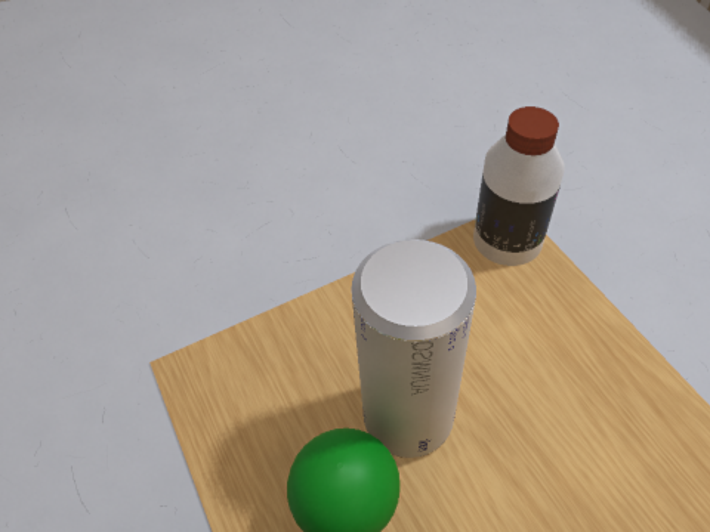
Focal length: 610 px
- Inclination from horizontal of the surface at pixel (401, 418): 90 degrees
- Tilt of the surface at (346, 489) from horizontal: 23 degrees
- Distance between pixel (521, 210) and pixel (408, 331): 17.4 centimeters
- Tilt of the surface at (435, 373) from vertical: 0 degrees
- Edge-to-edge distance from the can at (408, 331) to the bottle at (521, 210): 10.6 centimeters
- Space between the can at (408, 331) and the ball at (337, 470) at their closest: 0.6 centimeters
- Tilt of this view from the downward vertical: 38 degrees
